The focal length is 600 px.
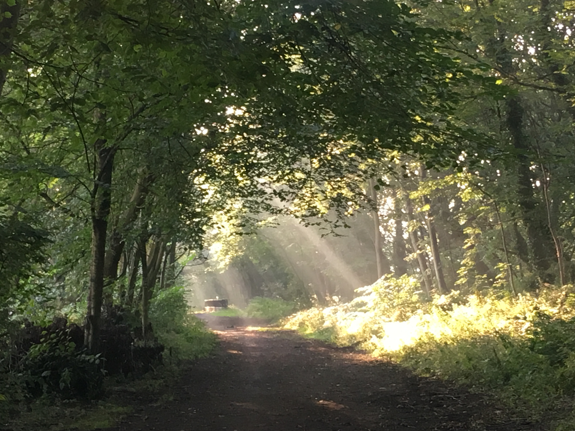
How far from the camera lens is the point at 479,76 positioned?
755 cm

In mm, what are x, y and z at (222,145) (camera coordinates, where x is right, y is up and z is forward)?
(-1384, 1493, 12920)

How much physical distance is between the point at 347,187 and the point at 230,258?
1360 inches

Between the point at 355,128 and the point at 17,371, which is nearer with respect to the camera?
the point at 355,128

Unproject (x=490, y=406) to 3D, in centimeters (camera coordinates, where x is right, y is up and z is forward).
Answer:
(313, -294, 928)

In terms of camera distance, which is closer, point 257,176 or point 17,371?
point 17,371

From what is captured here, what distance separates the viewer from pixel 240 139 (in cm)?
1274

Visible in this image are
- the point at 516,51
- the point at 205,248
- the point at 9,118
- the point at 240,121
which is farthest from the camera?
the point at 205,248

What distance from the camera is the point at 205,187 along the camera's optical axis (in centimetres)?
1618

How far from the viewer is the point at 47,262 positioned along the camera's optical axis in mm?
10020

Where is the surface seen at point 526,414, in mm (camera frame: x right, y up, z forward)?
(3333, -2779, 8391)

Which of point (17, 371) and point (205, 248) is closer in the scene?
point (17, 371)

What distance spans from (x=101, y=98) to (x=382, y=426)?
5.90 m

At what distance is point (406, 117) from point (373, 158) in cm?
428

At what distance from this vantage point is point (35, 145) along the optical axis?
1230cm

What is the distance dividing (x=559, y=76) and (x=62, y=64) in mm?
13888

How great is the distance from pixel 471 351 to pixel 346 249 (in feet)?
115

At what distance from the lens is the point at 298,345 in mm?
24293

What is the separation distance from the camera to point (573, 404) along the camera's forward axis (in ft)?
26.5

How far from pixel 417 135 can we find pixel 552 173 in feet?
24.9

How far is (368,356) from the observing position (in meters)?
18.5

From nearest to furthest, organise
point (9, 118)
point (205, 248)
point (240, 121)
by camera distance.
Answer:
point (9, 118), point (240, 121), point (205, 248)

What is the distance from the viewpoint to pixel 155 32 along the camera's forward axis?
17.9 ft
